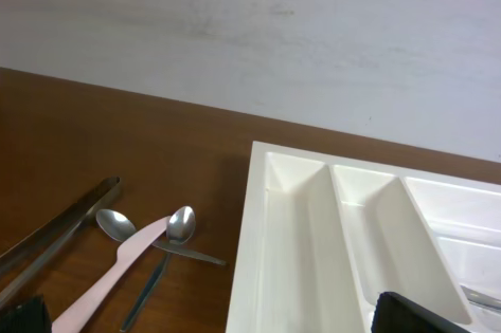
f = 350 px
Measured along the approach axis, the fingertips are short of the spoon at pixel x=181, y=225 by 21 centimeters.
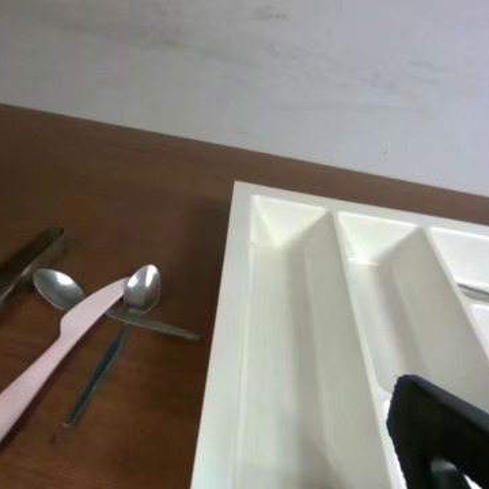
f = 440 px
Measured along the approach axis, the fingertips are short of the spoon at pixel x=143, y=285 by 21 centimeters.
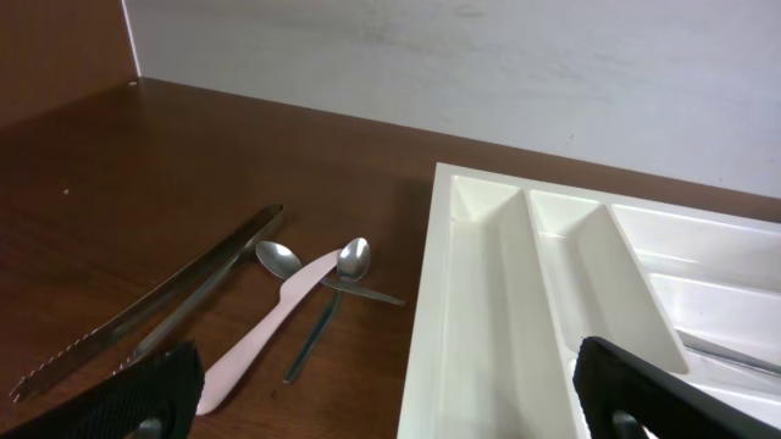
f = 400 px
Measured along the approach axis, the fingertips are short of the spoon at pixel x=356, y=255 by 21 centimeters.
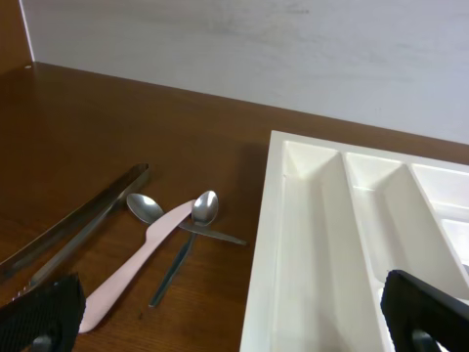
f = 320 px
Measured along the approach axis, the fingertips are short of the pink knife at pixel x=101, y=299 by 11 centimeters.
